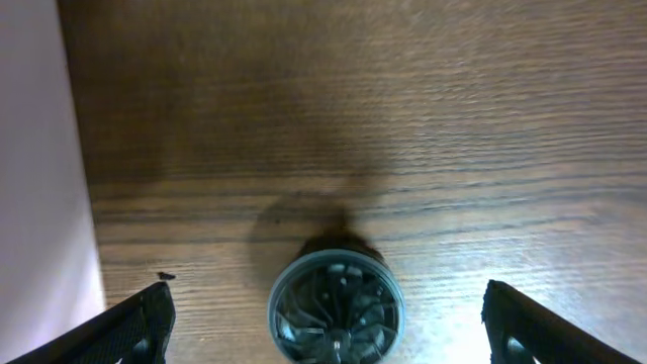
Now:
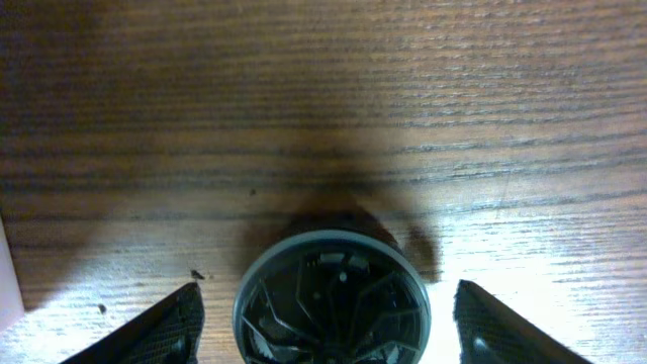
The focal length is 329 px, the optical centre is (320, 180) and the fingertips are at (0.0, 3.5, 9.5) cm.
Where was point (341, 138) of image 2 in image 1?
[342, 183]
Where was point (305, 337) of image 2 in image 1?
[318, 323]
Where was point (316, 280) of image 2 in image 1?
[325, 285]
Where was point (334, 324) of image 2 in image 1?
[337, 314]
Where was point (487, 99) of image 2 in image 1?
[444, 155]
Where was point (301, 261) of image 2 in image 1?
[315, 271]
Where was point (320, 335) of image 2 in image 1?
[329, 321]
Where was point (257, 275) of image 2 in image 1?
[284, 281]
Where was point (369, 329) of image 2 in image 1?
[361, 317]
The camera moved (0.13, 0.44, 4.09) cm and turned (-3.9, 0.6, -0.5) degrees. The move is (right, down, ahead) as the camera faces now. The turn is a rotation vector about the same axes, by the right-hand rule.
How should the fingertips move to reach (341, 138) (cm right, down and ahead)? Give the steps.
Match in image 1: (342, 183)
Lens distortion: small
With the camera's turn undone = (342, 183) rotated by (3.9, -0.6, 0.5) degrees = (339, 161)
Parallax in y = 161 − 138 = 23 px
Pixels from centre = 161 − 180 = -19 px
Depth = (focal length × move down − pixels from centre × move ahead) ÷ parallax = (329 × 0.44 − (-19) × 4.09) ÷ 23 = (144.76 − (-77.71)) ÷ 23 = 222.47 ÷ 23 = 9.7 cm
Right of the camera = (x − centre x) × depth ÷ focal length = (341 − 320) × 9.7 ÷ 329 = 0.6 cm
Down from the camera = (y − centre y) × depth ÷ focal length = (138 − 180) × 9.7 ÷ 329 = -1.2 cm
From the fingertips = (right, down, depth) − fingertips = (0.6, -1.2, 9.7) − (0.0, 3.5, 9.5) = (0.6, -4.7, 0.2) cm
Would closing now pinch that exact spot? no
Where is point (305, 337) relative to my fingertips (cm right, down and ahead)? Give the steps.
Match in image 1: (318, 323)
Lens distortion: small
With the camera's turn undone = (318, 323) rotated by (3.9, -0.6, 0.5) degrees = (314, 297)
Parallax in y = 297 − 337 = -40 px
Pixels from centre = 297 − 180 = 117 px
Depth = (focal length × move down − pixels from centre × move ahead) ÷ parallax = (329 × 0.44 − 117 × 4.09) ÷ (-40) = (144.76 − 478.53) ÷ (-40) = -333.77 ÷ (-40) = 8.3 cm
Right of the camera = (x − centre x) × depth ÷ focal length = (305 − 320) × 8.3 ÷ 329 = -0.4 cm
Down from the camera = (y − centre y) × depth ÷ focal length = (337 − 180) × 8.3 ÷ 329 = 4.0 cm
From the fingertips = (right, down, depth) − fingertips = (-0.4, 4.0, 8.3) − (0.0, 3.5, 9.5) = (-0.4, 0.5, -1.2) cm
Would closing now pinch that exact spot? yes
